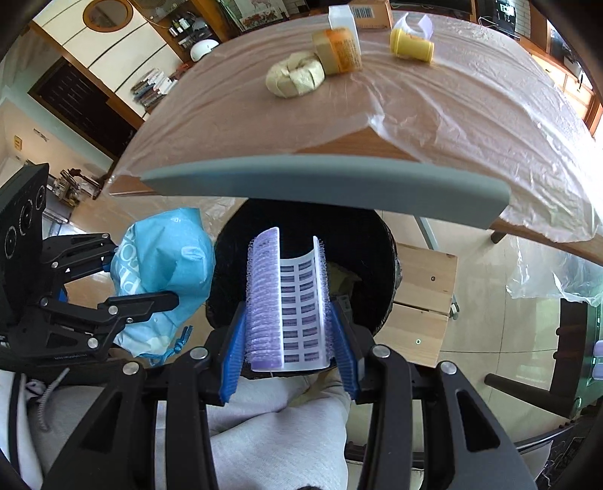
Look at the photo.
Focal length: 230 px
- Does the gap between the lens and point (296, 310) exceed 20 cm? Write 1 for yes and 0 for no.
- 0
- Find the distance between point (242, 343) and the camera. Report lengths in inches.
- Somewhere near 3.5 in.
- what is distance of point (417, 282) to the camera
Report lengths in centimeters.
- I'd estimate 40.7 cm.
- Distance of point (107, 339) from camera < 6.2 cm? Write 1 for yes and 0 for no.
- 0
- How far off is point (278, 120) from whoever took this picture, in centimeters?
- Depth: 16.6 cm.
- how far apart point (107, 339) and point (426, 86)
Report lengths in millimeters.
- Straight line: 293 mm.
